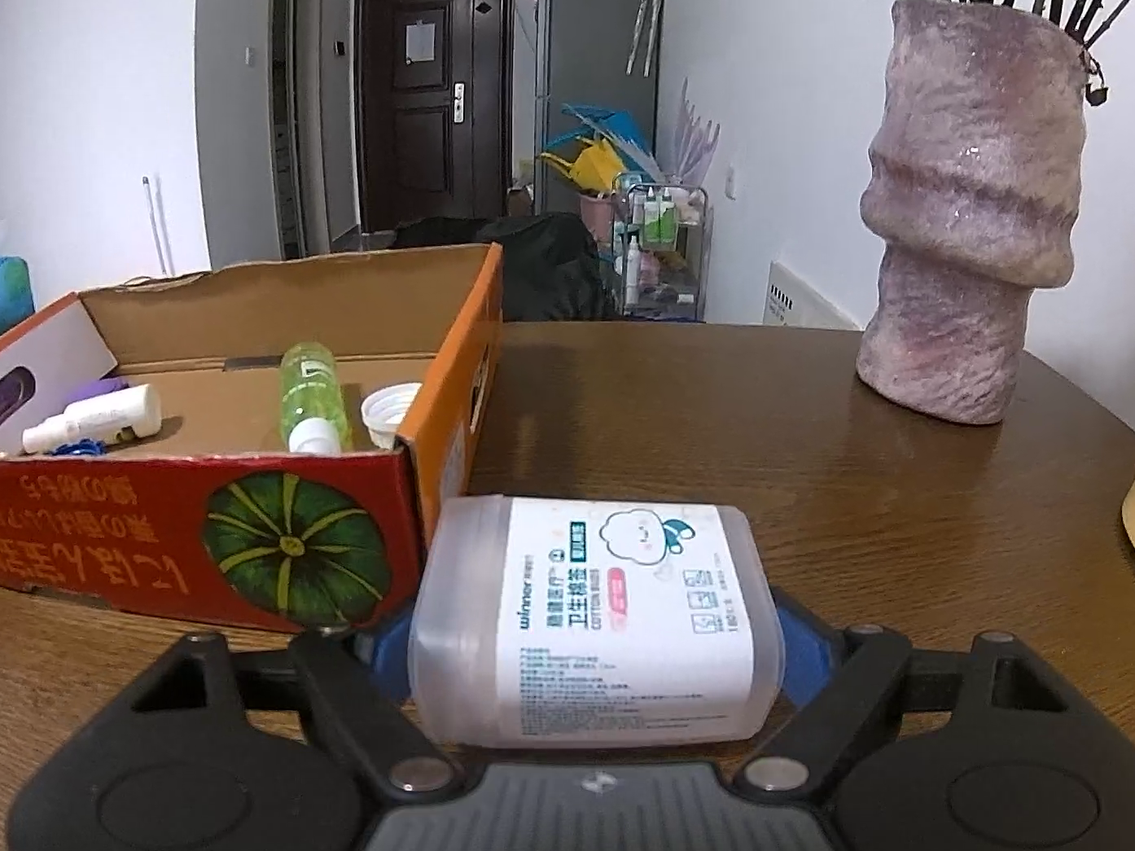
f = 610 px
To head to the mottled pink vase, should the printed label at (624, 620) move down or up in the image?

up

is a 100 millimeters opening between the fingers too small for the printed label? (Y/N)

N

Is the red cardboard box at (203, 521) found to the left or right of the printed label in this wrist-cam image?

left

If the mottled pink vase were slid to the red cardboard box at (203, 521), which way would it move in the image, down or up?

down

